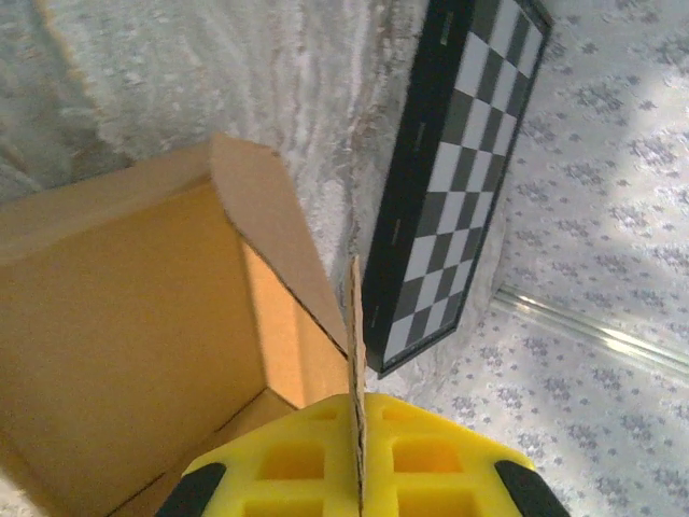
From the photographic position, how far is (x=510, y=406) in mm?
784

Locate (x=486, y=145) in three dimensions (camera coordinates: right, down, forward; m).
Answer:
(0.130, -0.108, 0.403)

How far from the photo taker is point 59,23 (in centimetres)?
15.1

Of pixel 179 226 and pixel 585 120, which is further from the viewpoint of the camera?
pixel 585 120

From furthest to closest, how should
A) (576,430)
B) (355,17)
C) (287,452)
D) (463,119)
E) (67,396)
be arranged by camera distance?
(576,430) > (463,119) > (355,17) > (67,396) > (287,452)

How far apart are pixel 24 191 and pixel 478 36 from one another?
30.5 centimetres

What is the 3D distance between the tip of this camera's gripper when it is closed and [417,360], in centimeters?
51.4

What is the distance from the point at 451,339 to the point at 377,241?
368 millimetres

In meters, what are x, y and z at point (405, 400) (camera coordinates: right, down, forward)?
(0.080, 0.203, 0.607)

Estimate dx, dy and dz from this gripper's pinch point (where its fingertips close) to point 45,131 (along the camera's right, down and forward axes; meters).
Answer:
(-0.117, -0.083, 0.066)

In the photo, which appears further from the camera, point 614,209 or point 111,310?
point 614,209

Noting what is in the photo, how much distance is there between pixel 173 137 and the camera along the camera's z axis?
0.200 meters

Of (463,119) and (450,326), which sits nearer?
(463,119)

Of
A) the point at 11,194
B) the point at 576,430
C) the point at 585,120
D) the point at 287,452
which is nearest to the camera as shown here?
the point at 287,452

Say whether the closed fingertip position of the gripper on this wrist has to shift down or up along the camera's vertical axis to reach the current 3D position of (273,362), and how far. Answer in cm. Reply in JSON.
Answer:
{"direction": "down", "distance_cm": 3.8}

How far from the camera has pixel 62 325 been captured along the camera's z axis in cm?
18.3

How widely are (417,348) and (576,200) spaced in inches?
13.48

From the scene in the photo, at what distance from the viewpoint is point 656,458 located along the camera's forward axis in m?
0.677

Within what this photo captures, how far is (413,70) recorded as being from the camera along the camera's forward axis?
333mm

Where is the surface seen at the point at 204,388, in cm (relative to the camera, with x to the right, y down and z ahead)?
(-9.0, 7.9, 25.8)

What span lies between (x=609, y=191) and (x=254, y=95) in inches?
20.13

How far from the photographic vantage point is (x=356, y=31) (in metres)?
0.271

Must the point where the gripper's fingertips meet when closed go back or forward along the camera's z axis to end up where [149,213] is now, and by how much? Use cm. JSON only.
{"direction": "forward", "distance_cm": 10.9}

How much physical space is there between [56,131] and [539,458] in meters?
0.816

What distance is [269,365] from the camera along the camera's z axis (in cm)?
30.1

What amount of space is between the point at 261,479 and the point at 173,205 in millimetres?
180

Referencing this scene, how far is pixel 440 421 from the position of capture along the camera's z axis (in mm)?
75
